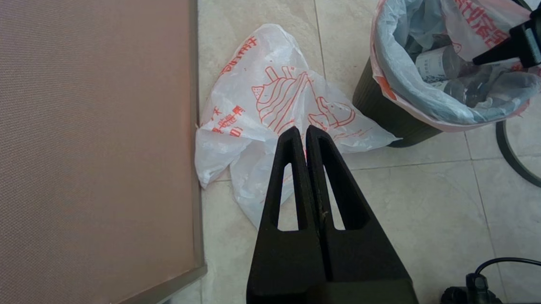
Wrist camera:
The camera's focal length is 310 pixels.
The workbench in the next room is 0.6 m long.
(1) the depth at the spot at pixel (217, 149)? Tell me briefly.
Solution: 57.5 cm, roughly.
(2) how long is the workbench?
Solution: The workbench is 0.6 m long.
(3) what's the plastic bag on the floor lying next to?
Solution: It's lying next to the trash bin, between it and the brown panel.
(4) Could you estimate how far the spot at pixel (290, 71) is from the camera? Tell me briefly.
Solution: 68.3 cm or so.
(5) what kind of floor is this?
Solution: It's a light-coloured tile floor.
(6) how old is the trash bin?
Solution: can't tell from the photo
